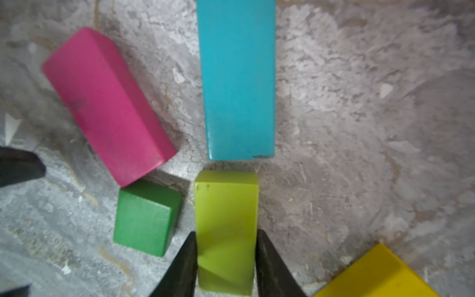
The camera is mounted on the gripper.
Operator: How far should the fingers shift up or down, in the wrist frame, to be in line with the matte lime block at (226,203) (centimeters)? Leave out the unit. Count up as positive.
Robot: 3.3
Operator: How far should the fingers shift up or down, in the wrist frame, to be in line with the green cube (centimeters)? Leave out the unit. Count up as positive.
Robot: 1.9
Operator: How far should the fingers shift up or down, in the wrist frame, to be in line with the teal block at (239,77) (centimeters)? Leave out the unit. Positive means up.
Robot: 8.1
Operator: Along the approach axis only, how far from the fingertips to the teal block at (239,77) (centimeters)? Leave out the unit.
Robot: 0.7
Operator: which way to nudge the arm for the green cube, left or right
Robot: left
